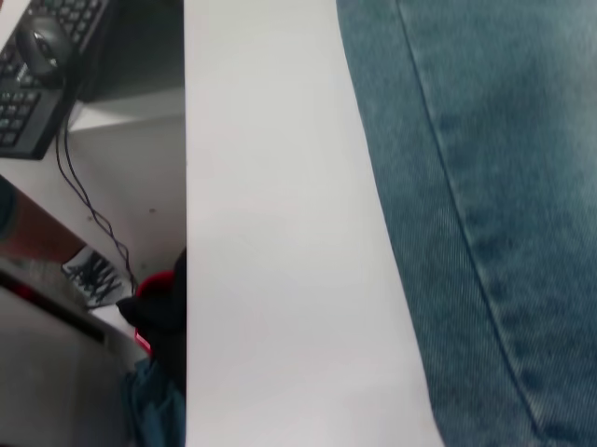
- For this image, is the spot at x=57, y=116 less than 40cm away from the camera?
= no
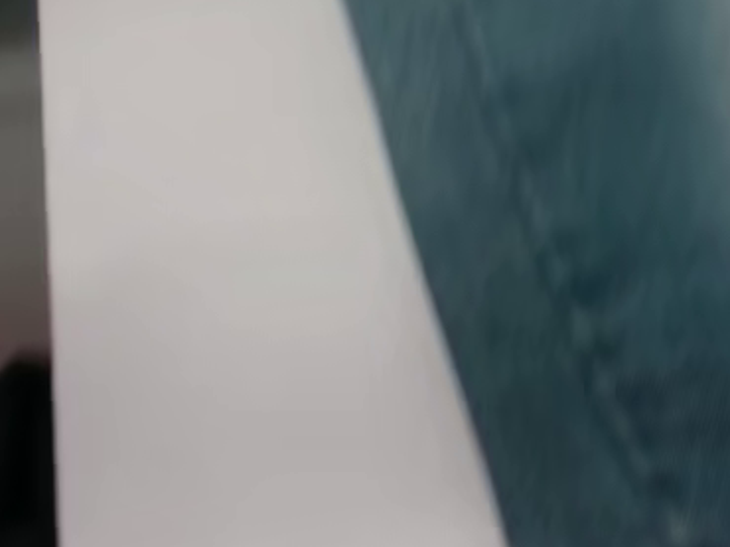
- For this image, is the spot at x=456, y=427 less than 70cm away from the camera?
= yes
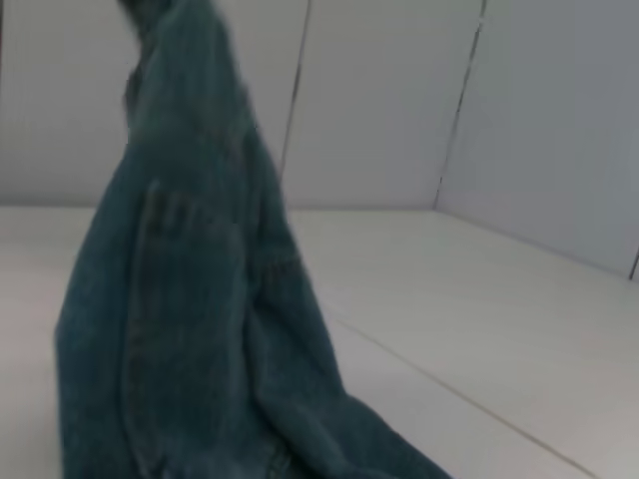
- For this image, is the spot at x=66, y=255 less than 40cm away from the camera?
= no
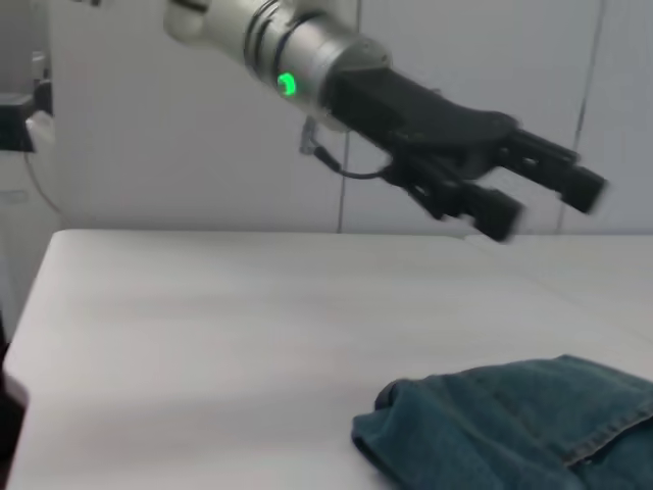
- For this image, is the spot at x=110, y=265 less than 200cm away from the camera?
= yes
